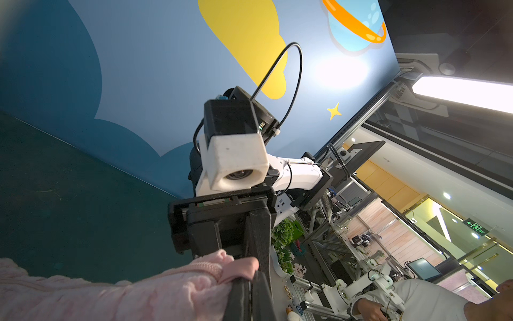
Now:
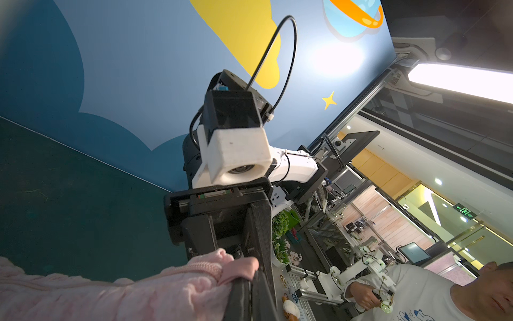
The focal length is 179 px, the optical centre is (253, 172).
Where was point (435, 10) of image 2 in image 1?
[437, 28]
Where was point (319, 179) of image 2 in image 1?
[324, 186]
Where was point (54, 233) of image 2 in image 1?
[66, 232]
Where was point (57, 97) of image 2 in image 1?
[76, 104]
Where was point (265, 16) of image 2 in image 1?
[273, 31]
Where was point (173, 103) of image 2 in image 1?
[183, 111]
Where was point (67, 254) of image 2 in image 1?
[77, 254]
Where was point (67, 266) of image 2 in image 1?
[76, 265]
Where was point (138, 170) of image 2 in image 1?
[147, 175]
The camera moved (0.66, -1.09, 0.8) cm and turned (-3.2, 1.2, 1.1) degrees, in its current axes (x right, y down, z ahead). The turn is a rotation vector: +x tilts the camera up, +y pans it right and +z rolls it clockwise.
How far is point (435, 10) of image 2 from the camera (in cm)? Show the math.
Match in image 1: (437, 28)
Lens distortion: small, but non-square pixels can throw off triangulation
Estimated depth ~ 138.4 cm
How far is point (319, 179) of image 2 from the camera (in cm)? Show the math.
Match in image 1: (324, 186)
Lens distortion: small
Without the rotation = (324, 186) rotated by (3.2, -1.2, -1.1) degrees = (320, 175)
Parallax in y = 175 - 179 = -4 px, too small to triangulate
Estimated depth ~ 45.9 cm
